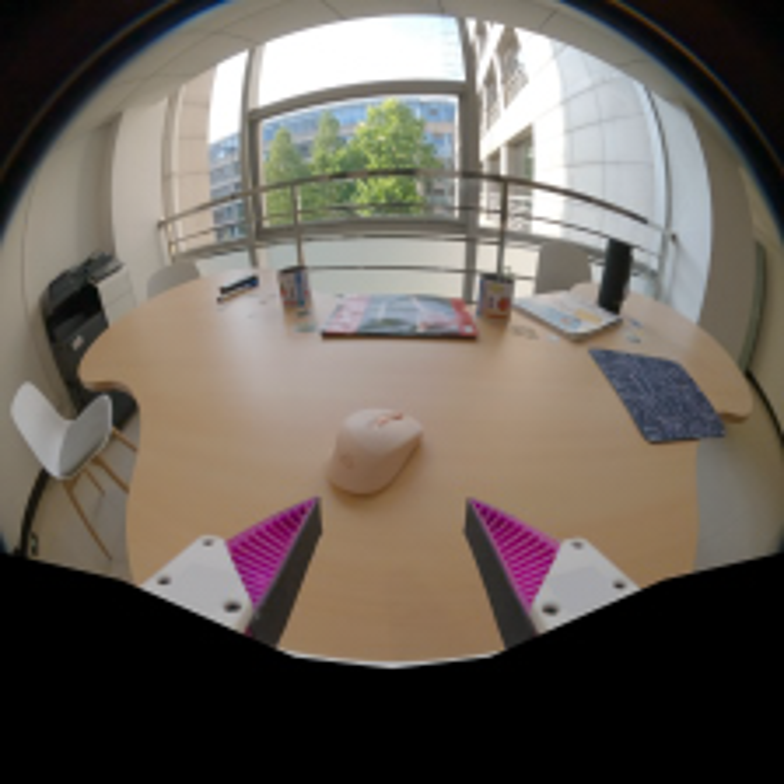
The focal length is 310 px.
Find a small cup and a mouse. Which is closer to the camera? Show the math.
Small cup: pixel (495, 292), depth ≈ 54.1 cm
Mouse: pixel (372, 446), depth ≈ 28.0 cm
Depths: 28.0 < 54.1
Closer: mouse
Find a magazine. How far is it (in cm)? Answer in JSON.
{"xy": [358, 313], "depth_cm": 60.2}
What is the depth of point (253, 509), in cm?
25.8
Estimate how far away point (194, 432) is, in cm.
34.0
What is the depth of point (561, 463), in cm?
29.1
